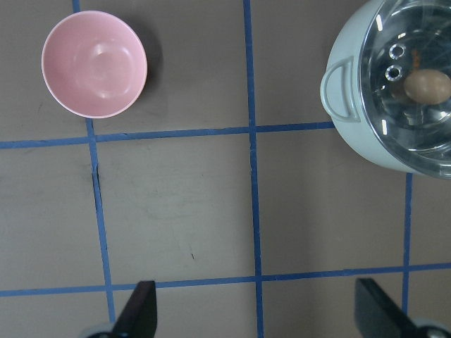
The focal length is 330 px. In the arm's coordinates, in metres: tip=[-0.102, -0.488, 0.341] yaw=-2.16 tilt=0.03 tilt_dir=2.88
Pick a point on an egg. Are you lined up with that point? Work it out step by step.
Egg: at (426, 86)
Going straight down, the gripper lands at: (233, 176)
Offset right in the image ≈ 0.248 m
Offset up in the image ≈ 0.126 m
Image right, in the arm's axes = (cos(yaw), sin(yaw)) = (cos(-2.16), sin(-2.16)) = (-0.556, -0.831)
Image up, in the arm's axes = (-sin(yaw), cos(yaw)) = (0.831, -0.556)
Move = offset right × image right + offset up × image up = 0.248 × (-0.556, -0.831) + 0.126 × (0.831, -0.556) = (-0.033, -0.276) m
Target = tip + move = (-0.102, -0.488) + (-0.033, -0.276) = (-0.135, -0.764) m
Length of the move = √((-0.033)² + (-0.276)²) = 0.278 m
Lined up (within 0.02 m)? 0.278 ≥ 0.02, so no
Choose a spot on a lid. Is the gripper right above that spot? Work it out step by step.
Lid: at (404, 82)
Going straight down, the gripper lands at: (233, 176)
Offset right in the image ≈ 0.229 m
Offset up in the image ≈ 0.133 m
Image right, in the arm's axes = (cos(yaw), sin(yaw)) = (cos(-2.16), sin(-2.16)) = (-0.556, -0.831)
Image up, in the arm's axes = (-sin(yaw), cos(yaw)) = (0.831, -0.556)
Move = offset right × image right + offset up × image up = 0.229 × (-0.556, -0.831) + 0.133 × (0.831, -0.556) = (-0.017, -0.264) m
Target = tip + move = (-0.102, -0.488) + (-0.017, -0.264) = (-0.119, -0.752) m
Length of the move = √((-0.017)² + (-0.264)²) = 0.265 m
Lined up (within 0.02 m)? 0.265 ≥ 0.02, so no
